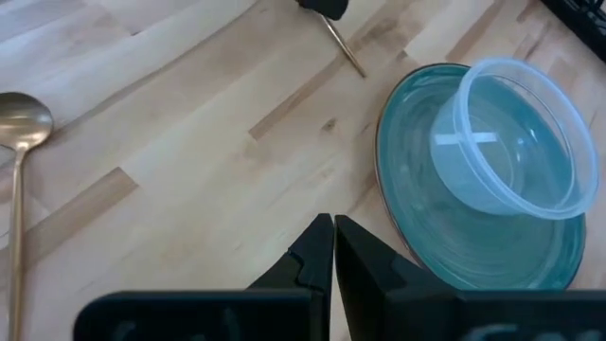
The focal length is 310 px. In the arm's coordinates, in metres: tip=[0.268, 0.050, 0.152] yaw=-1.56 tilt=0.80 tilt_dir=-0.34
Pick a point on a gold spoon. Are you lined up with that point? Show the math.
Gold spoon: pixel (26, 118)
Spot straight below the gripper: (253, 267)
Gap right in the image ~ -0.171 m
Gap up in the image ~ 0.094 m
Image right, in the arm's axes = (cos(yaw), sin(yaw)) = (cos(-1.56), sin(-1.56)) = (0.011, -1.000)
Image up, in the arm's axes = (-sin(yaw), cos(yaw)) = (1.000, 0.011)
Move = gap right * image right + gap up * image up = -0.171 * (0.011, -1.000) + 0.094 * (1.000, 0.011) = (0.092, 0.172) m
Goal = tip + move = (0.268, 0.050) + (0.092, 0.172) = (0.360, 0.222) m
Length of the move = sqrt(0.092**2 + 0.172**2) = 0.195 m
Lined up (within 0.02 m)? 0.195 >= 0.02, so no
